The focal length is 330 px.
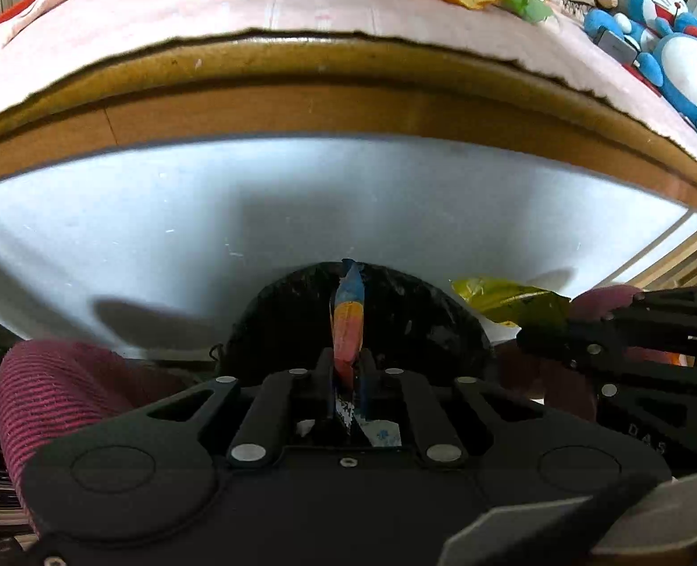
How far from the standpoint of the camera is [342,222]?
29.5 cm

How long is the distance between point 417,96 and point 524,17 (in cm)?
17.4

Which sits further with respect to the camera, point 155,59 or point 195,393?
point 155,59

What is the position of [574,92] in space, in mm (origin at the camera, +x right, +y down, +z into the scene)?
(132, -110, 137)

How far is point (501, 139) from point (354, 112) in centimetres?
9.9

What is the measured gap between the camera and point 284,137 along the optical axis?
203mm

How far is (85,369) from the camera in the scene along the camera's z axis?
0.216 metres

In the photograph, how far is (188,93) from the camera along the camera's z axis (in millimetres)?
138

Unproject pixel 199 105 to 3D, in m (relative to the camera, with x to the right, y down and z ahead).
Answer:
(-0.080, -0.095, 0.147)

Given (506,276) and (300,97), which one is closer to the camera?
(300,97)

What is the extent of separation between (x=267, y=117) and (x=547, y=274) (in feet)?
1.444

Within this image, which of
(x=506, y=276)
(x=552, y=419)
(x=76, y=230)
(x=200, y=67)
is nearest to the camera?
(x=552, y=419)

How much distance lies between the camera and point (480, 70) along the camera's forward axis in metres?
0.130

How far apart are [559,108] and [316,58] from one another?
0.140 m

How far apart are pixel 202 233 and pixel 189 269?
71 millimetres

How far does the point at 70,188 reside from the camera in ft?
0.646

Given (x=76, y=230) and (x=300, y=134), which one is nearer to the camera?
(x=300, y=134)

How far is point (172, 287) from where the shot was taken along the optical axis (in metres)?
0.361

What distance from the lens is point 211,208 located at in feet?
0.839

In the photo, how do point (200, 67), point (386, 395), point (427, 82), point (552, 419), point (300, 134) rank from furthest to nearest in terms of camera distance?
point (300, 134) > point (427, 82) > point (200, 67) > point (386, 395) > point (552, 419)

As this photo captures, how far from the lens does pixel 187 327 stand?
1.526 ft

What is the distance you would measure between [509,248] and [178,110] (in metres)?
0.357

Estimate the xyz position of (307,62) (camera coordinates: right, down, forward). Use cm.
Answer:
(-1.8, -9.8, 12.5)
